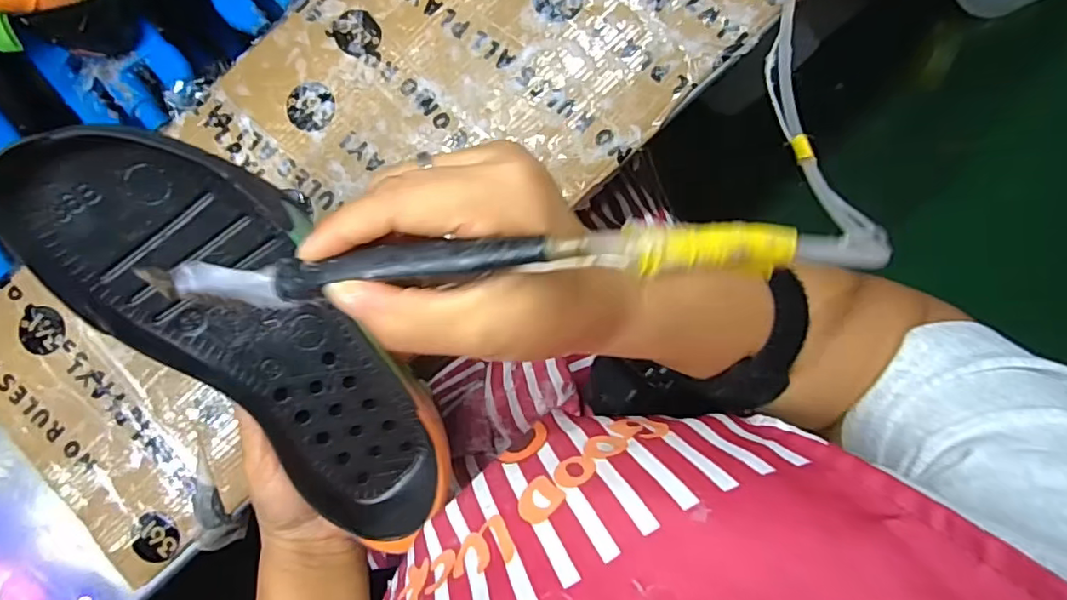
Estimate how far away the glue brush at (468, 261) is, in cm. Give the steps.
Opposite edges: (157, 286), (796, 240)
Physical size across the view ~ 20.6 cm
Apparent size = sqrt((796 - 157)**2 + (286 - 240)**2) = 641 px
Focal length ~ 560 px
Distance from the camera = focal length * physical size / apparent size = 560 * 20.6 / 641 = 18.0 cm
